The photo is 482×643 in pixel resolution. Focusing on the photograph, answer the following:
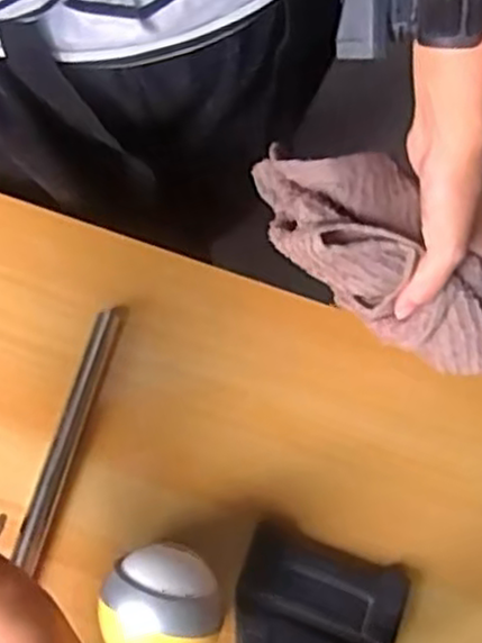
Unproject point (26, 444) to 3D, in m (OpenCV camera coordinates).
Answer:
(-0.156, 0.089, 0.567)

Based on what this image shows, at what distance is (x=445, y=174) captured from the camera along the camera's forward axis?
1.500 ft

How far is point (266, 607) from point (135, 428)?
15.1 cm

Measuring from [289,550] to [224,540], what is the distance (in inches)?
1.75

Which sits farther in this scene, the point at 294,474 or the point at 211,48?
the point at 294,474

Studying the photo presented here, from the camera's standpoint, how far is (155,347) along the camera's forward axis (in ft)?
1.919

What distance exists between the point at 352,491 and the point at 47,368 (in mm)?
238

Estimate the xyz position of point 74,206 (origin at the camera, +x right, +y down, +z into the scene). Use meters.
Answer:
(-0.134, -0.093, 0.626)

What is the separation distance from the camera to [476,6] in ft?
1.334

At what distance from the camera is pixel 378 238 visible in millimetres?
470

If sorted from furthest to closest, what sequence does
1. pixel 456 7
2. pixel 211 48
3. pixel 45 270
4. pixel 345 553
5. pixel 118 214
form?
pixel 118 214 → pixel 45 270 → pixel 345 553 → pixel 211 48 → pixel 456 7

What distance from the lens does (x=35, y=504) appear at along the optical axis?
53.1 centimetres

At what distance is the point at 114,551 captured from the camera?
1.769 feet

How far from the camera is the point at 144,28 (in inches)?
16.29

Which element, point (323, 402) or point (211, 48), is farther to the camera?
point (323, 402)

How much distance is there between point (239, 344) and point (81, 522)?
16.9cm

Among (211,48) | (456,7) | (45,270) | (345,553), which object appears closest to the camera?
(456,7)

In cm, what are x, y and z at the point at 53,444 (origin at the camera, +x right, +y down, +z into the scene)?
(-13.1, 8.6, 54.5)

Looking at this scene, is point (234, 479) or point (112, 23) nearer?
point (112, 23)

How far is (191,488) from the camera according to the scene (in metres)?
0.557

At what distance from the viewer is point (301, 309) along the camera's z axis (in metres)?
0.592

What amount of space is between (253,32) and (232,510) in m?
0.314

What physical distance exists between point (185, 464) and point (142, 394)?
6.0 cm
